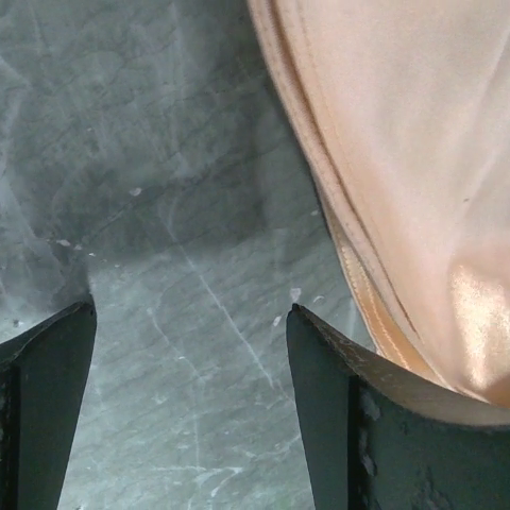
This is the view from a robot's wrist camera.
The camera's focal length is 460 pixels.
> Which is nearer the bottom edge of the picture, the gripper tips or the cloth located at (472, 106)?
the gripper tips
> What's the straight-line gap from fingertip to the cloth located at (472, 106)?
109 millimetres
